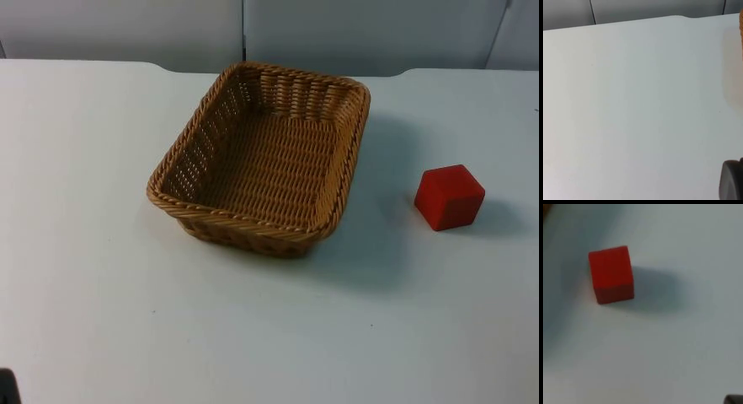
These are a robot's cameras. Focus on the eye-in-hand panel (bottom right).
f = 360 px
I'd like the distance from the camera to the cube at pixel x=611, y=274. Roughly is fine. Spell it out.
Answer: seventeen inches
How long is the cube at pixel x=611, y=274 please? Roughly is fine. Spell it out.
Answer: three inches
Check whether the width of the cube at pixel x=611, y=274 is under 0.9 inches.
Answer: no
